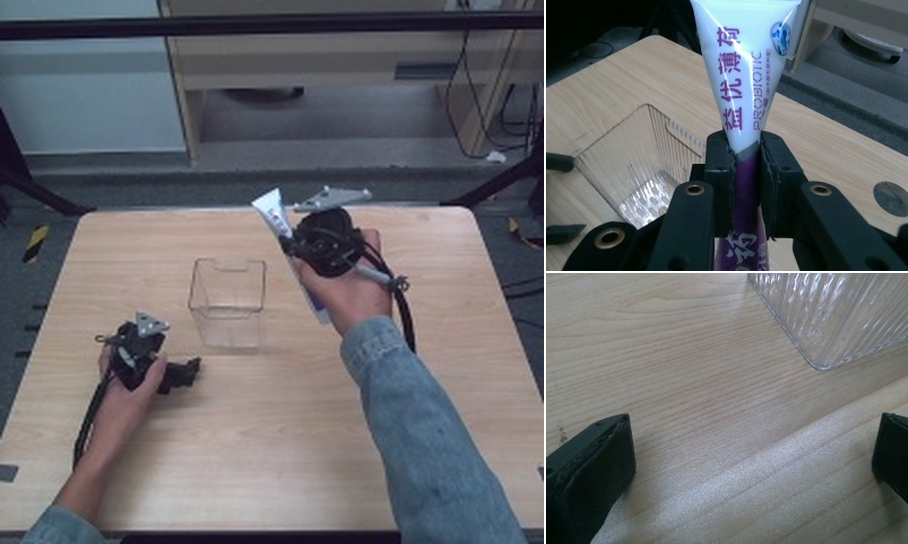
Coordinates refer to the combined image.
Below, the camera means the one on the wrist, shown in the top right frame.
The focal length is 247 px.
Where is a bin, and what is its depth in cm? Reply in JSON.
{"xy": [646, 164], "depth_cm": 29.2}
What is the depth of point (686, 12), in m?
1.420
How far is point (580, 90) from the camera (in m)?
0.435
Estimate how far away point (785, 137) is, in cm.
37.7
